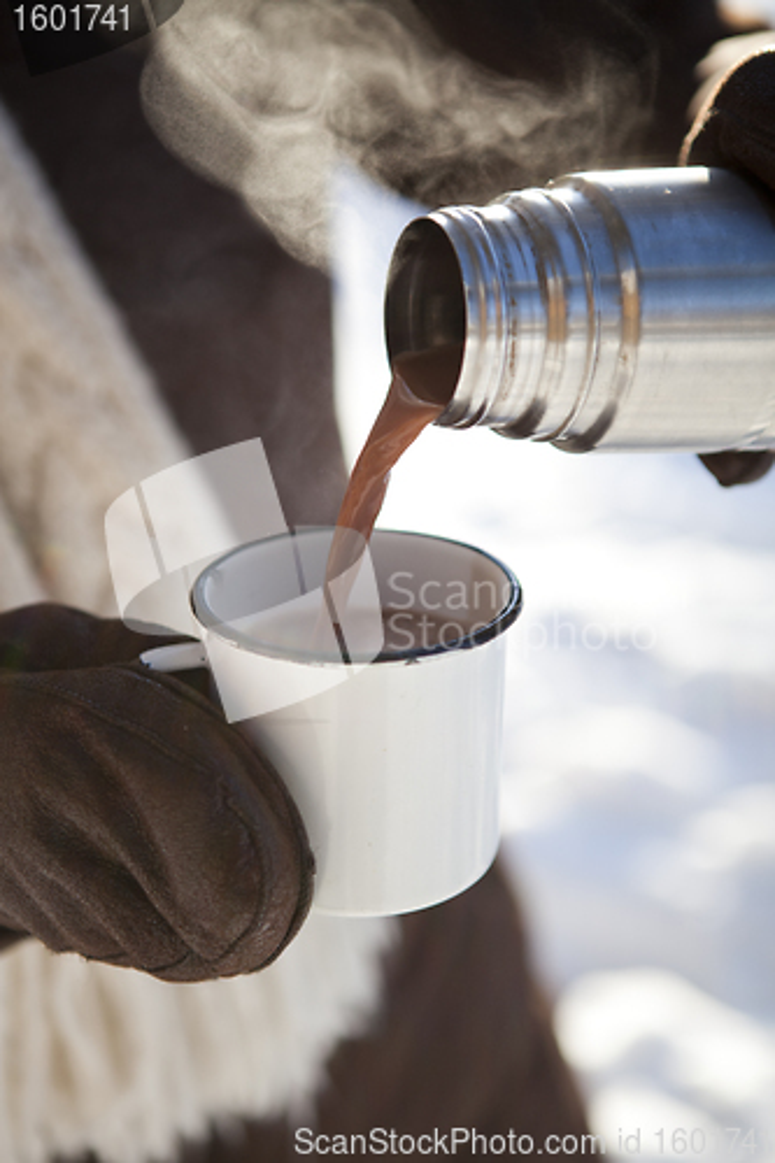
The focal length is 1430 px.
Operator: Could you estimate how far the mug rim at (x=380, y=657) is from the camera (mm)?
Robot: 330 mm
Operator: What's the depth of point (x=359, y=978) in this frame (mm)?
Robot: 563 mm
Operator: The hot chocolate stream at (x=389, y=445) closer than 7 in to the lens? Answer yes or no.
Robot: No
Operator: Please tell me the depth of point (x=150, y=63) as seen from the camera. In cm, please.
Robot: 49.5 cm
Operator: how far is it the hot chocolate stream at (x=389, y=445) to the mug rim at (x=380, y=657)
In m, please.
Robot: 0.075 m
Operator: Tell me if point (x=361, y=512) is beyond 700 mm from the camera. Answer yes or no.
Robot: No
